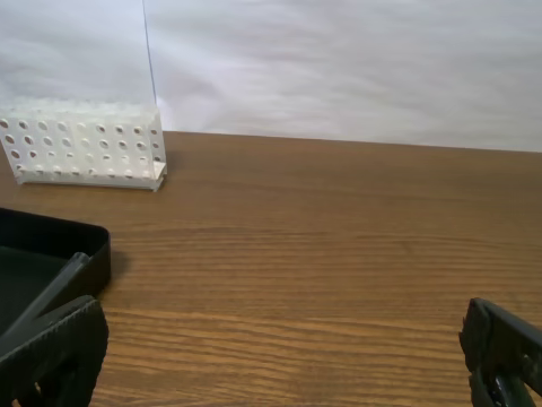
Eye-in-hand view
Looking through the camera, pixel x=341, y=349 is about 283 millimetres away.
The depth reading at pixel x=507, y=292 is 340 millimetres.
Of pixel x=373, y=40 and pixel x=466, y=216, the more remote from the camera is pixel x=373, y=40.
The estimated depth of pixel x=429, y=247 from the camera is 394 millimetres.
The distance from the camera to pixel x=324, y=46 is 547 millimetres.
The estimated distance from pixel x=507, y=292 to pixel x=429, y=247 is 84 millimetres.
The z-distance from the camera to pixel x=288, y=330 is 297 millimetres.
